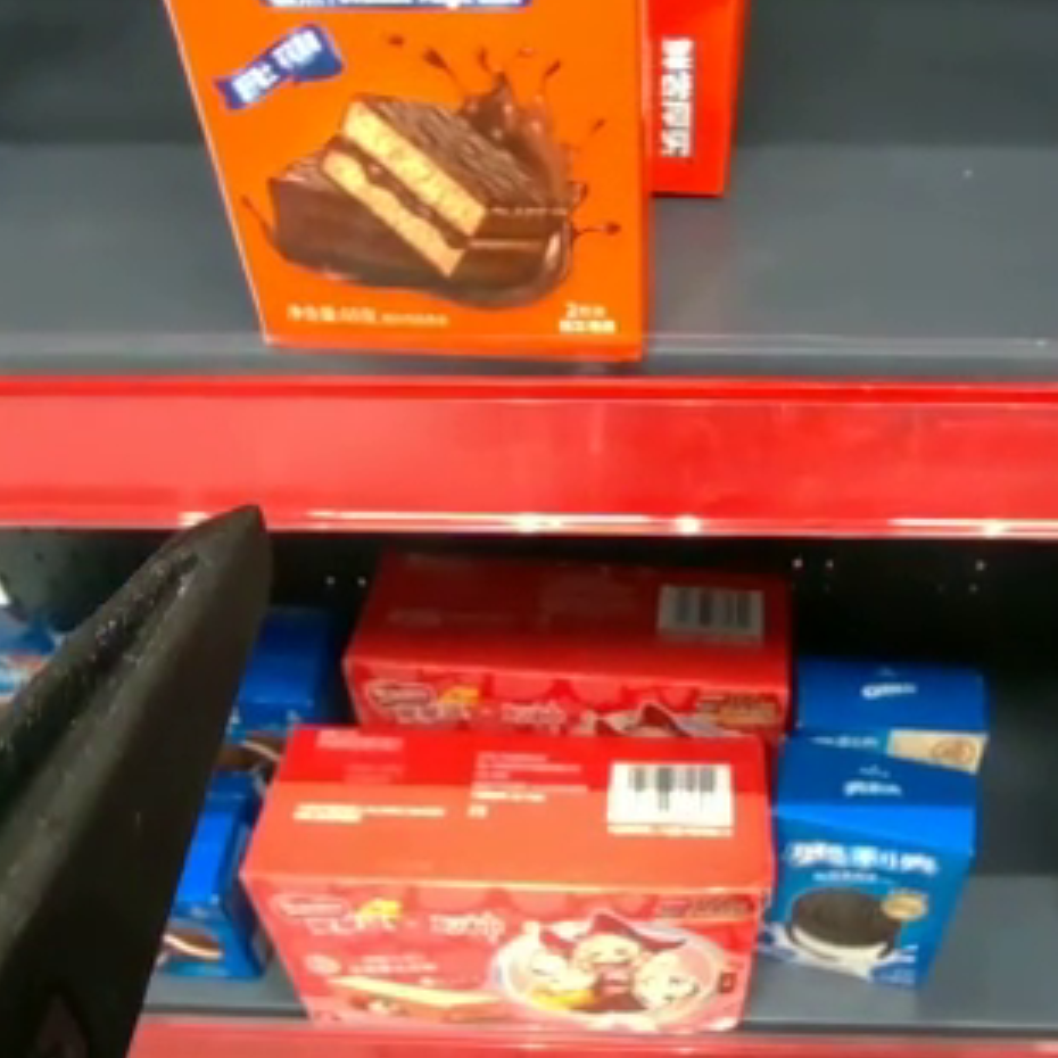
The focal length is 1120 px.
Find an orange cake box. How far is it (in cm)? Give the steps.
Position in the image: (421, 117)
Endpoints: (220, 177), (646, 177)
Size in the image = 646 - 220 = 426 px
Physical size ~ 10.4 cm
Depth = focal length * physical size / size in the image = 1120 * 10.4 / 426 = 27.3 cm
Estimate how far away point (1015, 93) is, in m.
0.414
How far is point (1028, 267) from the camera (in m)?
0.324
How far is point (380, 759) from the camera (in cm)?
54.1
